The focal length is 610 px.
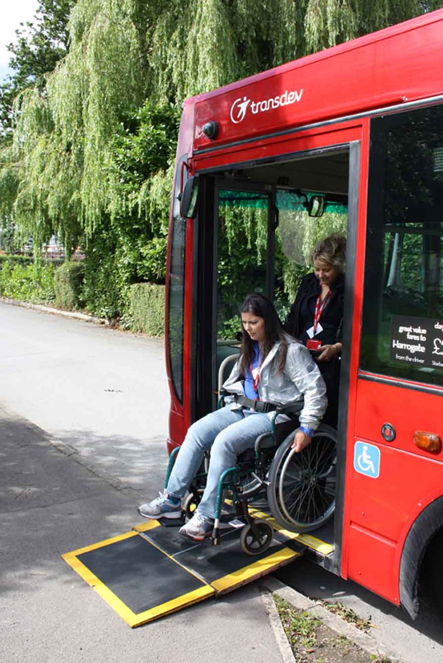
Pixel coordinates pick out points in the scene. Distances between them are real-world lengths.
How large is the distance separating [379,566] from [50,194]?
13893 millimetres

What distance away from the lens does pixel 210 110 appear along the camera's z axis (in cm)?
402

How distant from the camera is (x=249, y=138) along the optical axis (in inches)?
144

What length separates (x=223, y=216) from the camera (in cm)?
435

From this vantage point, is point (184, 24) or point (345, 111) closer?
point (345, 111)

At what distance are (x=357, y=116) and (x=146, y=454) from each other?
3.95m

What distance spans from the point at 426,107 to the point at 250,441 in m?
2.06

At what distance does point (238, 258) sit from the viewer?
183 inches

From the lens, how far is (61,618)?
3198 mm

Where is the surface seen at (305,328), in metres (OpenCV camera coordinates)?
(0.58, -0.02, 4.22)

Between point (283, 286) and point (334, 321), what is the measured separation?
274 cm

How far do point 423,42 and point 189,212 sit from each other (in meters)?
1.81

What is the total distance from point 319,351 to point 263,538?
1233 mm

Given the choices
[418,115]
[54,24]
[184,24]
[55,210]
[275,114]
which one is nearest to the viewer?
[418,115]

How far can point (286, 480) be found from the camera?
3684 millimetres

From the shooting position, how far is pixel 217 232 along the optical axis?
165 inches

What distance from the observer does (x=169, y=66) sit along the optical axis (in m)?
11.8

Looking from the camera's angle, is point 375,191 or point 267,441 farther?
point 267,441

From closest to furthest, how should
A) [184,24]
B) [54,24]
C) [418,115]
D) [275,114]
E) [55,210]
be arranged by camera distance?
1. [418,115]
2. [275,114]
3. [184,24]
4. [55,210]
5. [54,24]

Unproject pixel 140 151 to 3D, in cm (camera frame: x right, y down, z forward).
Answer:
(-158, -352, 1203)

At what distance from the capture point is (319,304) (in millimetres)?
4075

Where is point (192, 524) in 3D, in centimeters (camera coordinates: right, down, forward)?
(-17, 113, 359)

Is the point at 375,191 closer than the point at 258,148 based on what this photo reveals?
Yes
